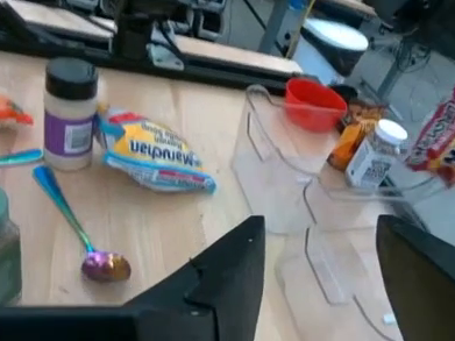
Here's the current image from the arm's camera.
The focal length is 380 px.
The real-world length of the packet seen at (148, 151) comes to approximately 143 mm.
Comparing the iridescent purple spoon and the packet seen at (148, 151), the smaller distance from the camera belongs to the iridescent purple spoon.
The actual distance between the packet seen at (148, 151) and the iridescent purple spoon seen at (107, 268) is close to 120 mm.
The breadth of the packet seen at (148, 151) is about 67 mm.
